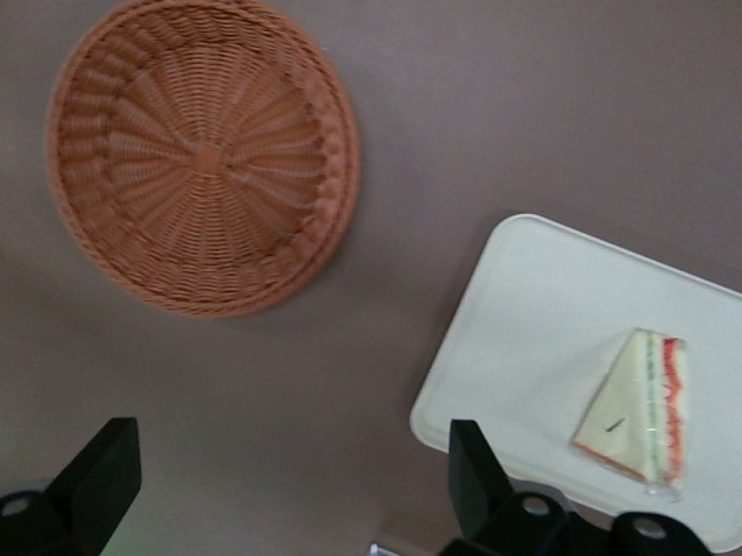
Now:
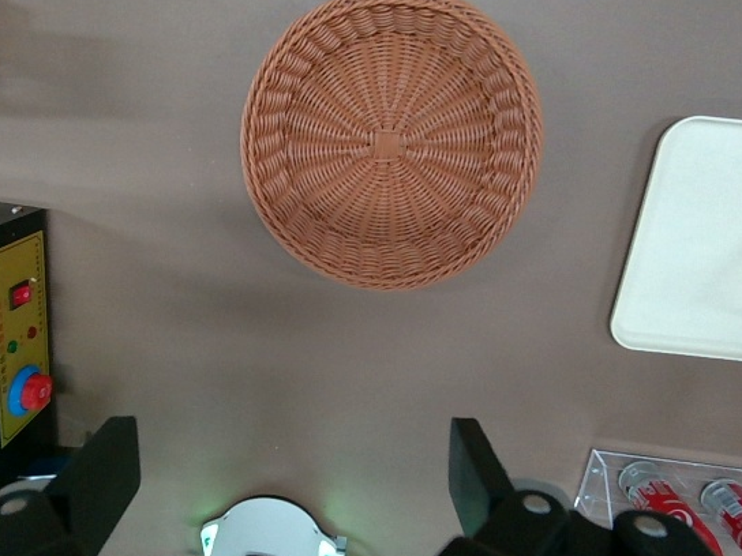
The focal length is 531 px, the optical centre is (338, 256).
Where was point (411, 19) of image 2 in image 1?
[252, 34]
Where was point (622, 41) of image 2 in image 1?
[472, 117]
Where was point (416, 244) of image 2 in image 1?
[223, 272]
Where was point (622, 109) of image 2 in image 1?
[461, 188]
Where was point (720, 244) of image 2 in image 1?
[539, 357]
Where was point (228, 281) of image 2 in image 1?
[26, 260]
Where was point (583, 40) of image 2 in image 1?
[433, 105]
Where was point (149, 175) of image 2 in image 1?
out of view
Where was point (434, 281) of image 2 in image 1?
[219, 314]
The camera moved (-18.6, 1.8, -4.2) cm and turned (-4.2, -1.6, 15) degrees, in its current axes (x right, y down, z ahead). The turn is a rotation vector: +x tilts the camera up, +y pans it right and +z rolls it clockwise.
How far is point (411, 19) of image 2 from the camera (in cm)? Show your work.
Match in image 1: (252, 34)
Lens distortion: small
Without the rotation = (252, 34) rotated by (4.2, 1.6, -15) degrees = (203, 18)
Parallax in x = 203 - 411 = -208 px
Pixels from centre = 203 - 338 = -135 px
Depth = (focal length * move right - pixels from centre * move ahead) / parallax = (531 * (-18.6) - (-135) * (-4.2)) / (-208) = (-9876.6 - 567) / (-208) = -10443.6 / (-208) = 50.2 cm
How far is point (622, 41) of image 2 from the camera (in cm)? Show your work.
Match in image 1: (472, 117)
Lens distortion: small
Without the rotation = (472, 117) rotated by (4.2, 1.6, -15) degrees = (444, 41)
Parallax in x = 444 - 622 = -178 px
Pixels from centre = 444 - 338 = 106 px
Depth = (focal length * move right - pixels from centre * move ahead) / parallax = (531 * (-18.6) - 106 * (-4.2)) / (-178) = (-9876.6 - (-445.2)) / (-178) = -9431.4 / (-178) = 53.0 cm
